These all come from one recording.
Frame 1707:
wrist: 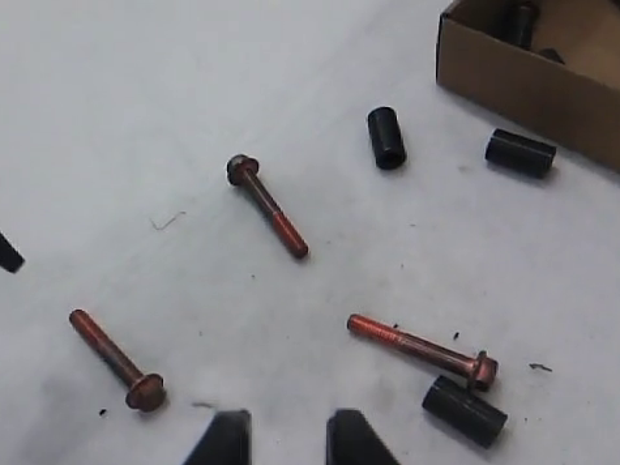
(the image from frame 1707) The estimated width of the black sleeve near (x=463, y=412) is 0.017 m.
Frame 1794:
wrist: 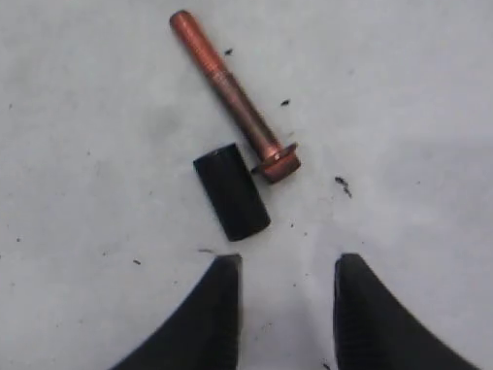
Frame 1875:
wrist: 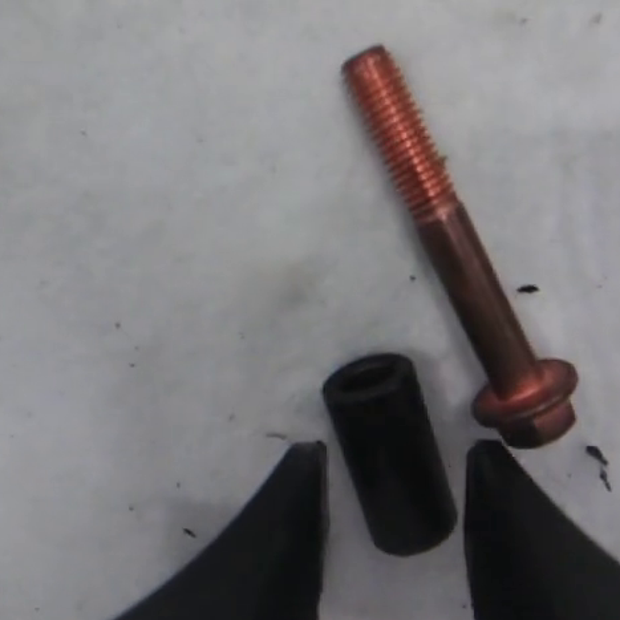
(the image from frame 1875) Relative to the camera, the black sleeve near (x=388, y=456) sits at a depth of 0.123 m.
